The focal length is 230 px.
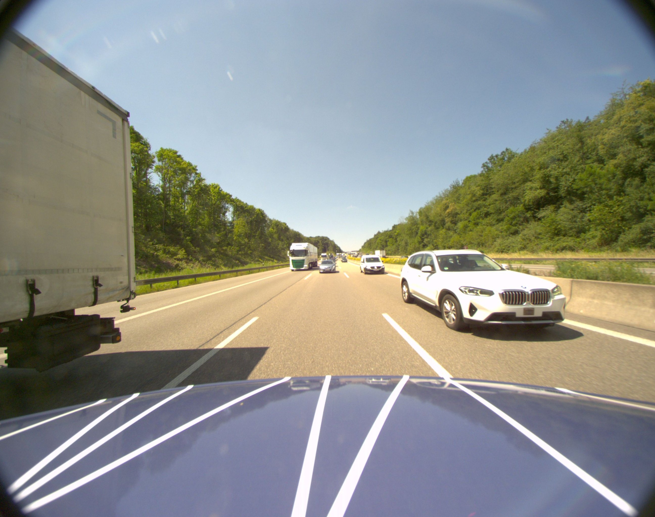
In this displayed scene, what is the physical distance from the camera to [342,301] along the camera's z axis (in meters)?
8.95

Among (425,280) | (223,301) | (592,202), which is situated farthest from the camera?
(592,202)

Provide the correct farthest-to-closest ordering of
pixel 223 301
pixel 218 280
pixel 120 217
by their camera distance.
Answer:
1. pixel 218 280
2. pixel 223 301
3. pixel 120 217

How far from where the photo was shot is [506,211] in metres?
54.1

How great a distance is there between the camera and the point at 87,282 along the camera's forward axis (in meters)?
2.98

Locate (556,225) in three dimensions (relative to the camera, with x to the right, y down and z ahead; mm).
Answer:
(35433, -5540, 35809)

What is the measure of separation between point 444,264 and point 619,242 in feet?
117

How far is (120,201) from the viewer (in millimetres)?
3502

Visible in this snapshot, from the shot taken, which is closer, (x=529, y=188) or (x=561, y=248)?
(x=561, y=248)

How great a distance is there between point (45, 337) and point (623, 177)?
52.2 meters

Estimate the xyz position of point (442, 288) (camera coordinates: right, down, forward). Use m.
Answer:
(2.69, 0.64, 5.43)

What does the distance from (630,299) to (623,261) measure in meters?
24.2

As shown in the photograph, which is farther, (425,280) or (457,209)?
(457,209)

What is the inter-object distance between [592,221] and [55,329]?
45749mm

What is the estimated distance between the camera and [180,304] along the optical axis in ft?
30.8

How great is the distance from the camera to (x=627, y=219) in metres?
29.2

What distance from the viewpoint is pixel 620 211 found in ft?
95.2

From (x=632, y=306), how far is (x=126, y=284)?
9183 millimetres

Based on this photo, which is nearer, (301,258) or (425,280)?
(425,280)

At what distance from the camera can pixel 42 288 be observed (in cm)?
251

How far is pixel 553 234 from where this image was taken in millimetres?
37950

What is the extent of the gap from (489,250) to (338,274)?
41620 millimetres

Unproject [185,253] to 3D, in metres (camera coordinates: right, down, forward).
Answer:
(-25.62, -1.43, 41.15)
